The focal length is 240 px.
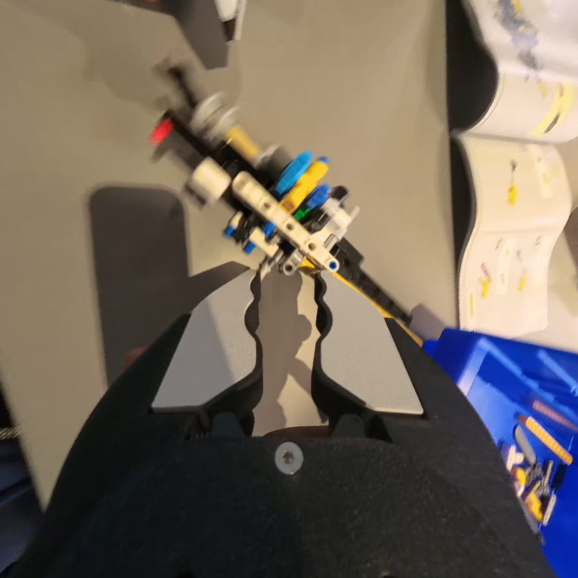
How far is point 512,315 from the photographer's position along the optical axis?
243 mm

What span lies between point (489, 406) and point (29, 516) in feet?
1.165

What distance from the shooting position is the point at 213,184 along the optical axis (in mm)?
117

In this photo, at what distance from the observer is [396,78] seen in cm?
19.1

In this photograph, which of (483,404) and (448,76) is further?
(483,404)

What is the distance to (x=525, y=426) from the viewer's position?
0.831 ft

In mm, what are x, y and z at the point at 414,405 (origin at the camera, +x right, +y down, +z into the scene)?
(34, 31, 64)

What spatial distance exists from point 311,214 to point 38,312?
0.154 m

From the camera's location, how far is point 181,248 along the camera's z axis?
149 millimetres

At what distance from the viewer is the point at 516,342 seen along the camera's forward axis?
0.145 m

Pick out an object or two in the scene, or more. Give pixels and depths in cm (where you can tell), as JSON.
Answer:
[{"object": "lego model", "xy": [281, 212], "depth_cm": 12.3}, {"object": "blue bin", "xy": [506, 391]}]

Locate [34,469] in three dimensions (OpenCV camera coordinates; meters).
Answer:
(-0.137, 0.097, 0.130)

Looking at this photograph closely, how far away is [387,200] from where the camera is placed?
0.638 feet

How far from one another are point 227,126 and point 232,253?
6.9cm

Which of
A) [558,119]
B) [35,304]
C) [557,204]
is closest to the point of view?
[35,304]

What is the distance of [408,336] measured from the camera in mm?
87

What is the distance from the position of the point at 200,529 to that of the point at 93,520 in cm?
1.8
